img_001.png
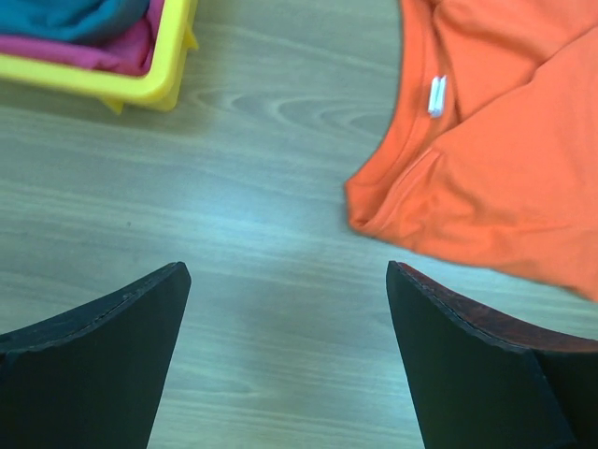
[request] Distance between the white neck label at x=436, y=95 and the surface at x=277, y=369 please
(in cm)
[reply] 23.5 centimeters
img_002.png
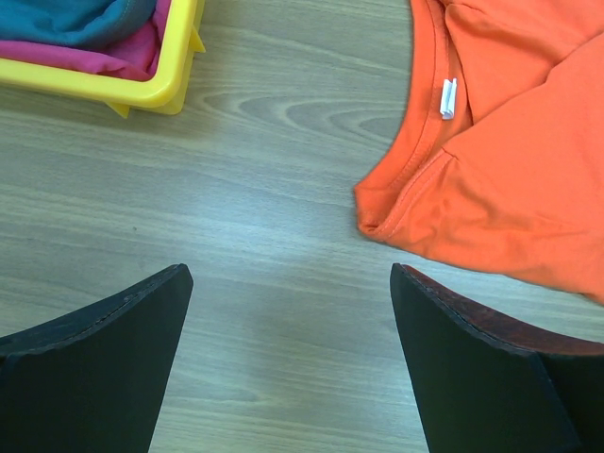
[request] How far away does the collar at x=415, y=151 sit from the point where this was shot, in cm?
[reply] 27.6 centimeters
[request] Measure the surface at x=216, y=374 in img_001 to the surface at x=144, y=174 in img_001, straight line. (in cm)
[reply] 15.8 centimeters
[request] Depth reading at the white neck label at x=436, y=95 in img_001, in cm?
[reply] 27.2 centimeters
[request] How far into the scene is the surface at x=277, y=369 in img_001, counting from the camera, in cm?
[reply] 26.8 centimeters
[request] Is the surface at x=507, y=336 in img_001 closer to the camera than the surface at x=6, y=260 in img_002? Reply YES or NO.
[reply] YES
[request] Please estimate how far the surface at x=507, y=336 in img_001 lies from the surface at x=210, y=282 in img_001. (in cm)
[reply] 22.7 centimeters
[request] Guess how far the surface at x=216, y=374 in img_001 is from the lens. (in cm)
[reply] 26.6 centimeters
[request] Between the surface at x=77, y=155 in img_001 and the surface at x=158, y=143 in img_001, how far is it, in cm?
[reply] 6.1 centimeters
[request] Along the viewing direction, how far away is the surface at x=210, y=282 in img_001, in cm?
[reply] 27.1 centimeters
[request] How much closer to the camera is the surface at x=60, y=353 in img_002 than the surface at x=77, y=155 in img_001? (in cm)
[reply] 20.1 centimeters
